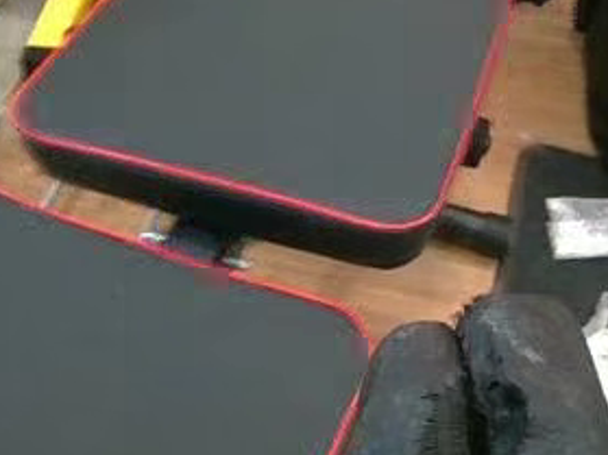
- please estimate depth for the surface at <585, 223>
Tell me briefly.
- Roughly 109.4 cm.
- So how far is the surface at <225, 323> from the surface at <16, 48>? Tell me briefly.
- About 97.2 cm, straight-line.
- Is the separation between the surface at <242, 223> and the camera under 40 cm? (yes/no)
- no
